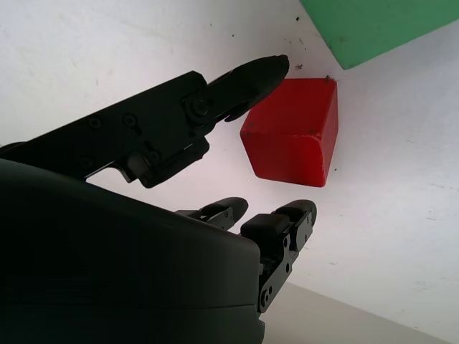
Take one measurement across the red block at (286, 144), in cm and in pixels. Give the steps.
Physical span: about 6.6 cm
Endpoints: (281, 181), (297, 79)
Apparent span = sqrt((297 - 281)^2 + (181 - 79)^2) = 103 px
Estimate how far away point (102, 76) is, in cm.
25.1
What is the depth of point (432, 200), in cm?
21.9
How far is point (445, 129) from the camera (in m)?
0.17
